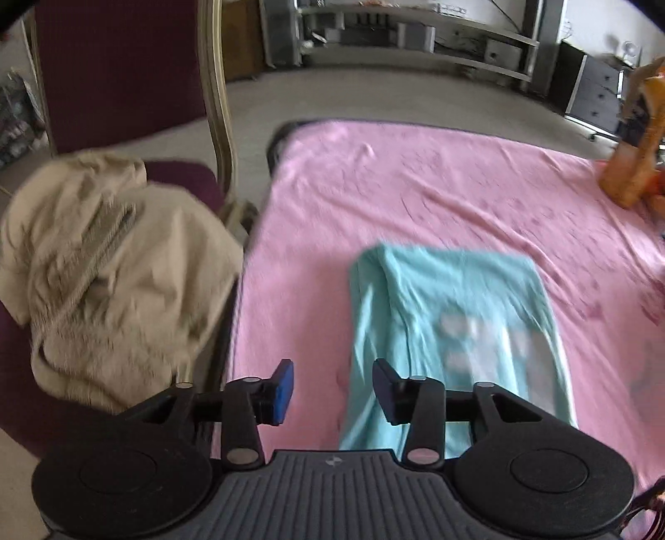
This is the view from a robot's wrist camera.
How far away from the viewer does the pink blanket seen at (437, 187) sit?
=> 364 millimetres
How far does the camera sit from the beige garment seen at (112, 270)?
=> 199 millimetres
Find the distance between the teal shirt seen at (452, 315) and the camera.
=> 241 millimetres
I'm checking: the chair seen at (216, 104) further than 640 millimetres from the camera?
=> no
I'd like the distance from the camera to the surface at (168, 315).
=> 216 millimetres
